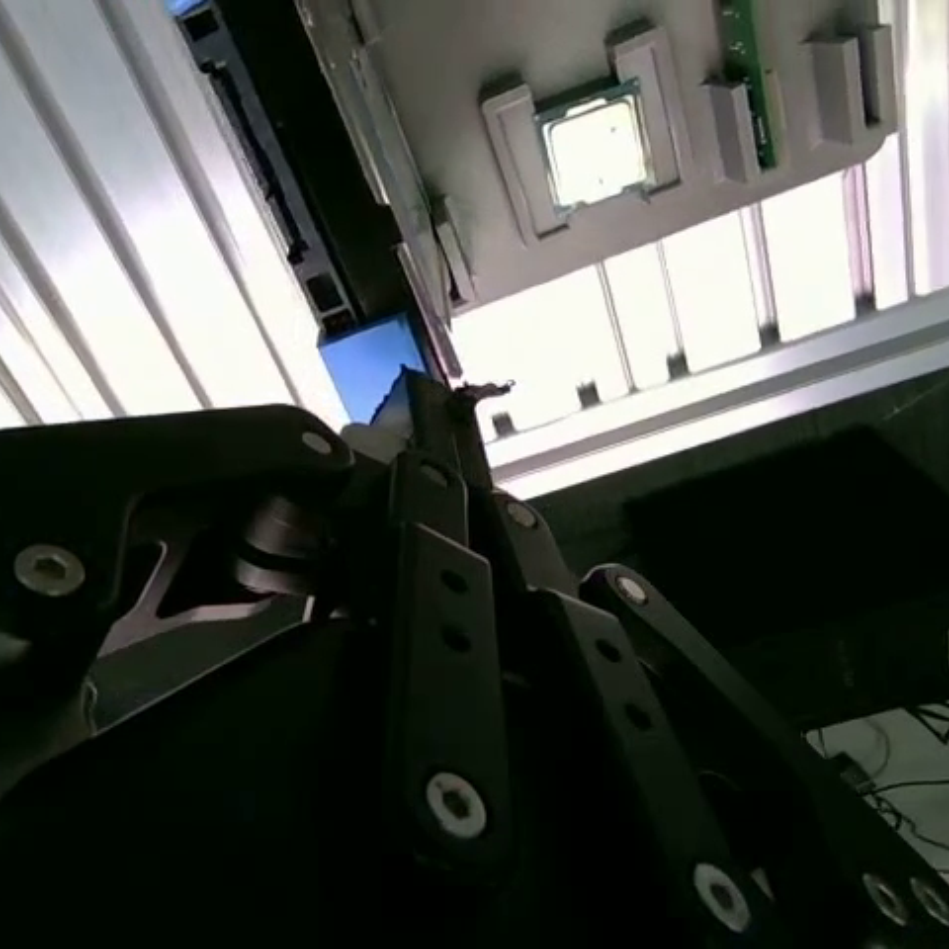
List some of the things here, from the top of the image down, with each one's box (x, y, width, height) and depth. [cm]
1. green RAM module: [720, 0, 57, 170]; 25.7 cm
2. blue plastic part: [320, 314, 109, 109]; 17.1 cm

